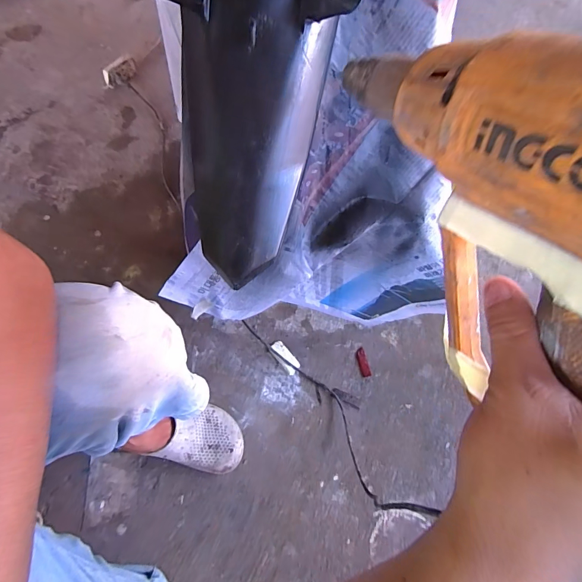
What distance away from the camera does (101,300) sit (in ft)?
0.953

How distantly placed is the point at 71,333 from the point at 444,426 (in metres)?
0.778

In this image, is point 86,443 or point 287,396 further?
point 287,396

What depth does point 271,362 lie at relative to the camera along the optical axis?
812 millimetres

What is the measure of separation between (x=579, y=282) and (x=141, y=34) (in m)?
1.711

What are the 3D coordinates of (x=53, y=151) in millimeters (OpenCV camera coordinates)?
(-703, -411, 1028)

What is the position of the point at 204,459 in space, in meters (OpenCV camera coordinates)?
(-0.161, 0.314, 0.669)

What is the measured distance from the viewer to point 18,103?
111.8 cm

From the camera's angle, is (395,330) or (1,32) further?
(1,32)

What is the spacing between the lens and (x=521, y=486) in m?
0.144

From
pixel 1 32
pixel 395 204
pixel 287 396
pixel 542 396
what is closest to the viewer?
pixel 542 396

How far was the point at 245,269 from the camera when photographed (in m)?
0.320

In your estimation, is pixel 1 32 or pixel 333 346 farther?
pixel 1 32

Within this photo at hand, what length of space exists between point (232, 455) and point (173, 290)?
1.243 feet

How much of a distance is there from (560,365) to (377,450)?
0.673 m

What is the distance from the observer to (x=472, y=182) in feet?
0.571

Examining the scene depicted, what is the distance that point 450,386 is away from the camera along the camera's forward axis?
84.3 centimetres

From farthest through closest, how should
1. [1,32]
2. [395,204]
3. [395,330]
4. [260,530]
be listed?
1. [1,32]
2. [395,330]
3. [260,530]
4. [395,204]

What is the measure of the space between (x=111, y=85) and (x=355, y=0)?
1.184 meters

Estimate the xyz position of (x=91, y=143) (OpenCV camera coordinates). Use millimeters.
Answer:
(-605, -446, 1057)

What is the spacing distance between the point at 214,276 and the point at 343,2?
0.314 m

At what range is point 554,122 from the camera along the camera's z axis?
0.433 ft

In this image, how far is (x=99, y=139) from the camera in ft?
3.502
